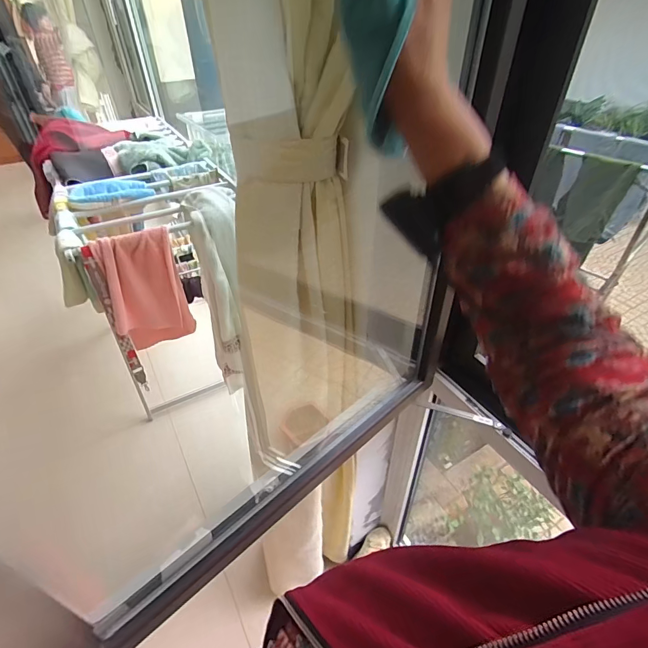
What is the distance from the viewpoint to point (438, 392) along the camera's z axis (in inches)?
33.79

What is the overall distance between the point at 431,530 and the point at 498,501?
1.069 feet

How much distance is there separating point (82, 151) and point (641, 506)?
2.12m

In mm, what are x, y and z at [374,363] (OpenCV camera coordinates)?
(116, 90, 879)

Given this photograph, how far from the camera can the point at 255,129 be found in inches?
21.15

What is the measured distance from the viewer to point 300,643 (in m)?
0.28

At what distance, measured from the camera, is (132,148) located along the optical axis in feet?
5.36

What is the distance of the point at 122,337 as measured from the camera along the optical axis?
1258 mm

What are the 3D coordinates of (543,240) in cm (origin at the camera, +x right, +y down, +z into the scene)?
(17.1, -6.5, 30.0)

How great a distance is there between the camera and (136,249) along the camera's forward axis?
1.13m

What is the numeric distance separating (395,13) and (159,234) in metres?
1.05

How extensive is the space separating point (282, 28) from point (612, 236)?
263.0 centimetres

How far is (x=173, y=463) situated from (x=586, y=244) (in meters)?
2.37

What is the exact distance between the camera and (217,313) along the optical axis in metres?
1.37

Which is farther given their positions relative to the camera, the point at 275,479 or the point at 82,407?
the point at 82,407

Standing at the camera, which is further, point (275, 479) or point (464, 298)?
point (275, 479)

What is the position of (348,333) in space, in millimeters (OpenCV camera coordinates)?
(48, 19, 761)

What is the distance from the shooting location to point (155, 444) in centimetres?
203.7

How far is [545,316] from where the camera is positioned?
0.31m

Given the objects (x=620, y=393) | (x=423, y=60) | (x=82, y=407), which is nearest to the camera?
(x=620, y=393)

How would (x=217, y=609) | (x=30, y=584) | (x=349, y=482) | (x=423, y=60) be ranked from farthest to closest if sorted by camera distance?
(x=30, y=584) > (x=217, y=609) > (x=349, y=482) > (x=423, y=60)

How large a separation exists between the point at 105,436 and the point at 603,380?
2599 mm

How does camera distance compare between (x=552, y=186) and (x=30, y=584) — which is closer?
(x=30, y=584)
